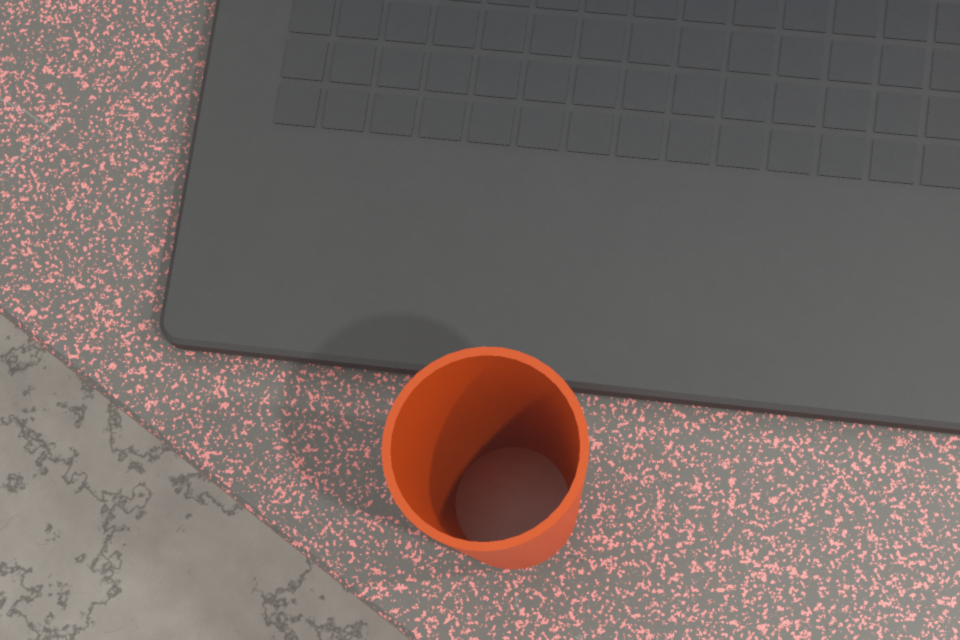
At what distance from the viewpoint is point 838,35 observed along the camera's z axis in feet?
2.934

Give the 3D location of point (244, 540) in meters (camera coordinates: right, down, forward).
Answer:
(-0.161, 0.151, 1.614)

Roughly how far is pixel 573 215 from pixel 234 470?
0.524 ft

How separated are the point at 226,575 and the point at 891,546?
827mm

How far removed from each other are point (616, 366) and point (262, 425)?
136 mm

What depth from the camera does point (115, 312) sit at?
90.9 centimetres

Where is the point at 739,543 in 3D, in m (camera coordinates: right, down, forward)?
(0.095, 0.082, 0.859)

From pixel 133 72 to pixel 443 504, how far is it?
223mm

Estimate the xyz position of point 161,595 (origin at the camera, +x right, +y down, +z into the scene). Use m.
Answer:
(-0.218, 0.188, 1.610)

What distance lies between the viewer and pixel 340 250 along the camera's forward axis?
2.930 ft

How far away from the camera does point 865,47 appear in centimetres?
89.1

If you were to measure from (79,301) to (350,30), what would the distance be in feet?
0.487

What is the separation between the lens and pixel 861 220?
2.868 ft

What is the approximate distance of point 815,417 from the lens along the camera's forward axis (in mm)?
864

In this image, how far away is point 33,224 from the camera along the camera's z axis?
3.025 ft

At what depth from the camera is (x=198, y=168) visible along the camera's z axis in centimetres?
90.8

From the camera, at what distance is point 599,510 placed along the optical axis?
0.868 metres

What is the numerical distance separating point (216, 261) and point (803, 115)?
0.229 metres
